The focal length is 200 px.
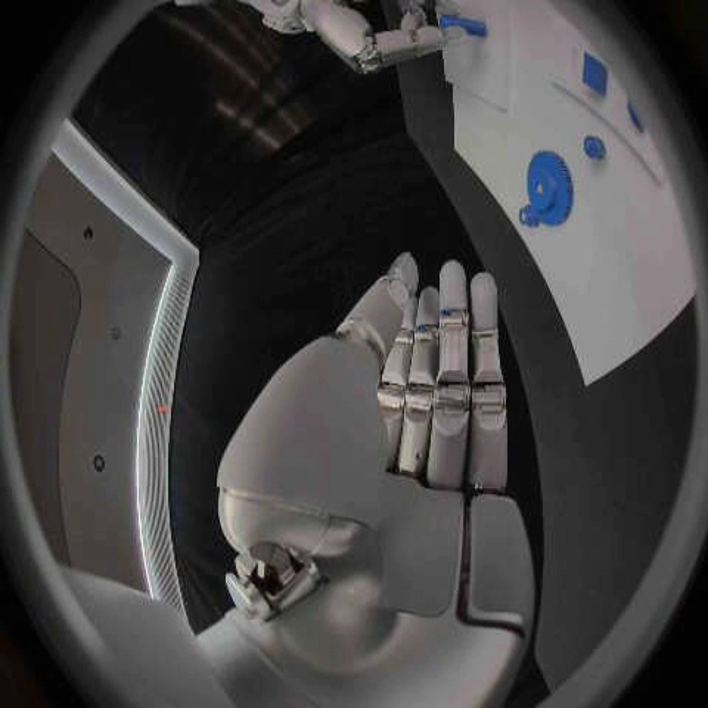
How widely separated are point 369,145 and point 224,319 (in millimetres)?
1273

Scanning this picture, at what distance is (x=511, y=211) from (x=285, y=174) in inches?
58.59

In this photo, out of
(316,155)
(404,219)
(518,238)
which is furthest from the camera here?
(316,155)

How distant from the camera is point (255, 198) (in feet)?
4.012

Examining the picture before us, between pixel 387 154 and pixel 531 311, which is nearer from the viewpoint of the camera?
pixel 531 311

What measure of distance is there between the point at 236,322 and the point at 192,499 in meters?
0.810

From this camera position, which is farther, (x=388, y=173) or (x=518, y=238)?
(x=388, y=173)

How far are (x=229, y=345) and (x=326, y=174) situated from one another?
40.36 inches

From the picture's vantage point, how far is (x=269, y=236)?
1.090 metres

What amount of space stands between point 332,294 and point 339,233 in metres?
0.298

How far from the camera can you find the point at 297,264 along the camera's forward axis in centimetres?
95.3

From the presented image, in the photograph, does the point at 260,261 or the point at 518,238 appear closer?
the point at 518,238

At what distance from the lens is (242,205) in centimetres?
122.3

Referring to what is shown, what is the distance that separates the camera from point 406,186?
85.8 cm

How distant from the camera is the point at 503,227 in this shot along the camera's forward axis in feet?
0.755

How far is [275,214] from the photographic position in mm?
1137

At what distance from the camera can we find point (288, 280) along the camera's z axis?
0.944 m

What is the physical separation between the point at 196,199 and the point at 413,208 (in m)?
1.495

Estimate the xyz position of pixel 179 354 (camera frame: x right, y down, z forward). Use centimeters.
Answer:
(-124.4, 0.7, 108.4)

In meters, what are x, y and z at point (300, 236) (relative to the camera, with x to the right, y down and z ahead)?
(-0.306, -0.511, 1.001)

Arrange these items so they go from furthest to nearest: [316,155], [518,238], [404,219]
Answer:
[316,155] > [404,219] > [518,238]

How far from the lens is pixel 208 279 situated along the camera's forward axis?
1201mm

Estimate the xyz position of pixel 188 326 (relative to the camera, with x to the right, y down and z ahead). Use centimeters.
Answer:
(-122.5, -15.6, 115.4)
